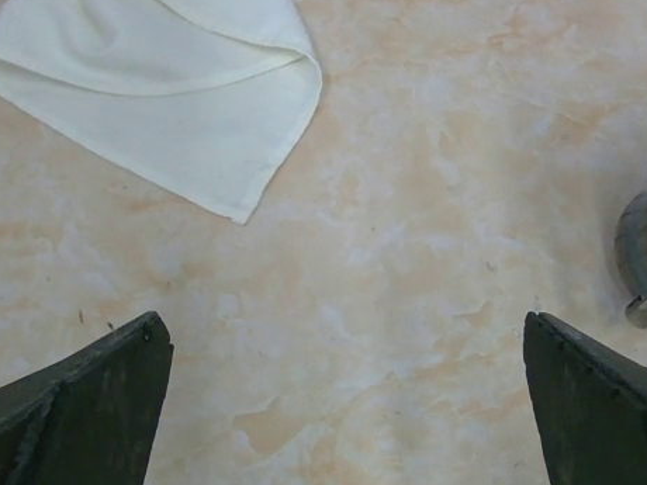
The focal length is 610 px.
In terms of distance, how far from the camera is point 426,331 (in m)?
0.384

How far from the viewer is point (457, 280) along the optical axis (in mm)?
398

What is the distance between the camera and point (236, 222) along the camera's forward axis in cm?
40.8

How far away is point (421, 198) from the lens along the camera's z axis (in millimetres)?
421

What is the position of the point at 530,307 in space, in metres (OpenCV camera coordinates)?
(0.136, 0.042, 0.392)

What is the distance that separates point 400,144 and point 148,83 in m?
0.186

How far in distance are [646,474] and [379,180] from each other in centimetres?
34.7

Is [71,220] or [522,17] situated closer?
[71,220]

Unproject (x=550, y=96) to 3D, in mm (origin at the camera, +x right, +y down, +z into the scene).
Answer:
(174, -112, 458)

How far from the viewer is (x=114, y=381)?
0.373 ft

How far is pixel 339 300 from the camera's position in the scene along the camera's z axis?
0.390m

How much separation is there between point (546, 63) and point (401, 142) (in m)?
0.140

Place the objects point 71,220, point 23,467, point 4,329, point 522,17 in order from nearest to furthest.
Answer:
point 23,467, point 4,329, point 71,220, point 522,17

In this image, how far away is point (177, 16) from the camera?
46.1 cm

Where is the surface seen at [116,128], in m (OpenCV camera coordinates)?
(-0.145, -0.080, 0.431)

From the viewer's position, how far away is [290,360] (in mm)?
374

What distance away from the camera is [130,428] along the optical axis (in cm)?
12.2

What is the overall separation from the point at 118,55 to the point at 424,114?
0.736 ft

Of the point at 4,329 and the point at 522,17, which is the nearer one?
the point at 4,329

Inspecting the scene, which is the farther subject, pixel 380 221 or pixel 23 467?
pixel 380 221

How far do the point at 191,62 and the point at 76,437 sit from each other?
0.390 metres

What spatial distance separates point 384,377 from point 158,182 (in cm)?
20.0

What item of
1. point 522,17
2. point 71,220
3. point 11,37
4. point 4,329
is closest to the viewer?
point 4,329
